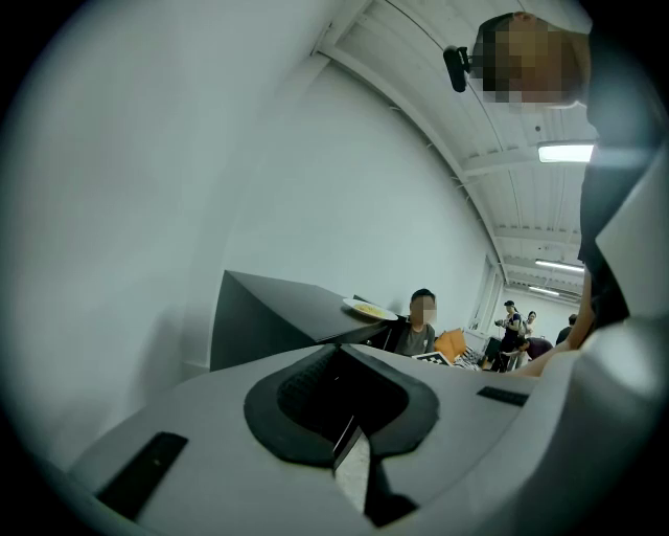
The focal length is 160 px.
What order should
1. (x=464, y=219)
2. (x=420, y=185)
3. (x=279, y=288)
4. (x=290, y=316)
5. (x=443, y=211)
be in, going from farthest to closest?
1. (x=464, y=219)
2. (x=443, y=211)
3. (x=420, y=185)
4. (x=279, y=288)
5. (x=290, y=316)

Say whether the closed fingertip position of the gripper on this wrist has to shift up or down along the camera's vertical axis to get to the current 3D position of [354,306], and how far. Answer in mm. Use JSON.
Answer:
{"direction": "down", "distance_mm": 48}

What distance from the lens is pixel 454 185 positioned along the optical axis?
1659mm

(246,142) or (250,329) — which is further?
(246,142)

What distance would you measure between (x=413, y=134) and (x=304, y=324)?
195.1 cm

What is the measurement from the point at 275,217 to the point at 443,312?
2255 millimetres

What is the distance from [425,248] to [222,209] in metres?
1.677

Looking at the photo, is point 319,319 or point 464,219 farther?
point 464,219

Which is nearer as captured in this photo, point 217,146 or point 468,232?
point 217,146

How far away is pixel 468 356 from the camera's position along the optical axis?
6.061ft

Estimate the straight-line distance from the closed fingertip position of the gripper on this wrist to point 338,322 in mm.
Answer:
152

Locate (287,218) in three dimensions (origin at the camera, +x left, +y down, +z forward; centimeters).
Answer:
(25.9, -27.2, 82.8)

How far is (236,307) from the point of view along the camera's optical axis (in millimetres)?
295

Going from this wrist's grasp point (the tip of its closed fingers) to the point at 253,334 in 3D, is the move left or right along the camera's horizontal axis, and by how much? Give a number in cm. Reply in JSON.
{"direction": "left", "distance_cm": 14.9}

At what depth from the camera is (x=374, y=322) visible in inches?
12.92

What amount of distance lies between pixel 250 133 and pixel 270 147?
0.137 m

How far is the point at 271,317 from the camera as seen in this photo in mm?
221

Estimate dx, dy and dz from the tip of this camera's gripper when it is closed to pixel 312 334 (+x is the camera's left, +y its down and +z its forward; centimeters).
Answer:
(3.6, 2.8, 7.4)

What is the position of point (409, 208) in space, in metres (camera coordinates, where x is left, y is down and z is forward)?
(-0.654, -0.520, 1.275)

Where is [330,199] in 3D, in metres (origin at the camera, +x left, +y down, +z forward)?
(0.027, -0.423, 0.933)

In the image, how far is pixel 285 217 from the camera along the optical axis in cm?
82.1

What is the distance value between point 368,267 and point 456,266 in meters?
1.584

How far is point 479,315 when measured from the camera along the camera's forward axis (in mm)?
2850

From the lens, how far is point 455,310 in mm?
2048

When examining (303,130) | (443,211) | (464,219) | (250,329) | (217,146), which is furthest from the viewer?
(464,219)

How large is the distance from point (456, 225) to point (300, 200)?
199.9 centimetres

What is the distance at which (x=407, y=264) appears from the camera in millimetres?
1345
